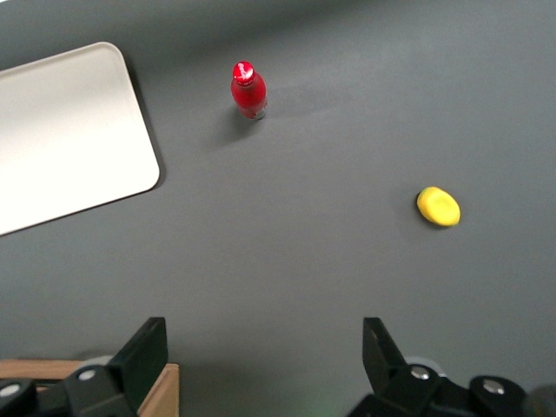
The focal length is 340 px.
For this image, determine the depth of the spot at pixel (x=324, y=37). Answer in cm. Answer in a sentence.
From where the picture was taken, the spot at pixel (x=324, y=37) is about 60.0 cm away.

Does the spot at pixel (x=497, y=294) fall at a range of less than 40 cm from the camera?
no

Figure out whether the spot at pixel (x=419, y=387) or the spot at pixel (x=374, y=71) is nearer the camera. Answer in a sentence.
Checking the spot at pixel (x=374, y=71) against the spot at pixel (x=419, y=387), the one with less depth is the spot at pixel (x=419, y=387).

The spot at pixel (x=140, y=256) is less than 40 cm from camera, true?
no

